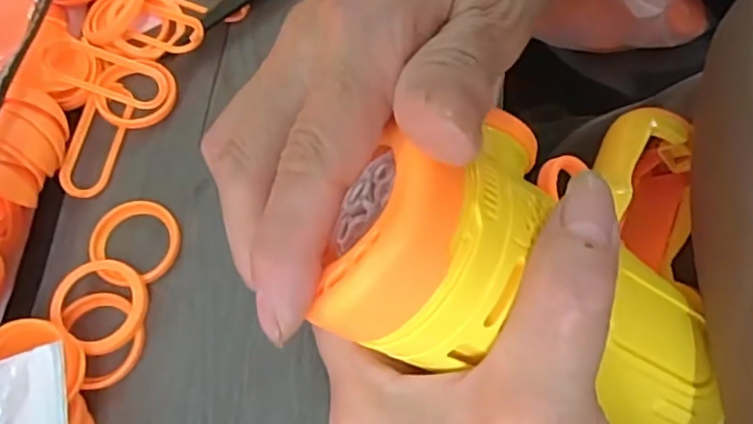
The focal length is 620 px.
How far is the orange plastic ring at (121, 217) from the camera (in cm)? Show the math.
Opposite edges: (97, 222), (178, 255)
True size ~ 3.6 cm
Apparent size = sqrt((178 - 97)**2 + (255 - 222)**2) = 87 px
Depth = focal length * true size / apparent size = 620 * 3.6 / 87 = 25.7 cm
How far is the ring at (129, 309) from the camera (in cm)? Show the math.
Opposite edges: (122, 262), (61, 329)
True size ~ 3.5 cm
Apparent size = sqrt((122 - 61)**2 + (329 - 262)**2) = 91 px
Depth = focal length * true size / apparent size = 620 * 3.5 / 91 = 23.8 cm
